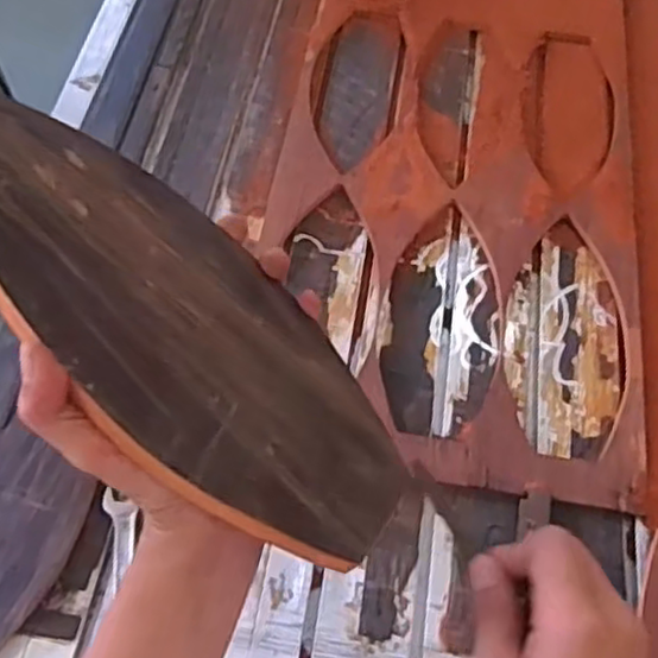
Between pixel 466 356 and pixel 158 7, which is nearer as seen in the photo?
pixel 466 356

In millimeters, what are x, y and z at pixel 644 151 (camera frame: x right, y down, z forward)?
(417, -237, 1007)

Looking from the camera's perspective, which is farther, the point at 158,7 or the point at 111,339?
the point at 158,7

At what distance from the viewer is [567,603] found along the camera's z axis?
328 mm

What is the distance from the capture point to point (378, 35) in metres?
1.115

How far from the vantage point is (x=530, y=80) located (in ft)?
3.532

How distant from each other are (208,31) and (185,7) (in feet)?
0.207

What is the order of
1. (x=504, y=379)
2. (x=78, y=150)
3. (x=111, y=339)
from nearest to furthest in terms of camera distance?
(x=111, y=339)
(x=78, y=150)
(x=504, y=379)

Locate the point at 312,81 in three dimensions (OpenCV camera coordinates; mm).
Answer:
(-20, -347, 1071)

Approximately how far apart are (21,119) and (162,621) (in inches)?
9.54

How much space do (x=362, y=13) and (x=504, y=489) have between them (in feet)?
2.393

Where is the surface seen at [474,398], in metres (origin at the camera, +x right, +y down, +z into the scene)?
(0.160, 0.072, 0.852)

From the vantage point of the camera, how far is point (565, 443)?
0.826 meters

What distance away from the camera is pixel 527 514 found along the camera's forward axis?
2.550 feet

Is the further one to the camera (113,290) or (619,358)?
(619,358)

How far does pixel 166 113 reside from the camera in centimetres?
105.3

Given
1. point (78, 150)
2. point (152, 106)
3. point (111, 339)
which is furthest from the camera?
point (152, 106)

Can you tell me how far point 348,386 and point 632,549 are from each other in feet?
1.679

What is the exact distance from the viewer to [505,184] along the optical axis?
97.7 cm

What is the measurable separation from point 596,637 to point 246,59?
0.958 metres

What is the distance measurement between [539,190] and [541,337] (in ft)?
0.664

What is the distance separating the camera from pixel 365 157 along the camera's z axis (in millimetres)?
999

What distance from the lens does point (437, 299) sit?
0.917 metres
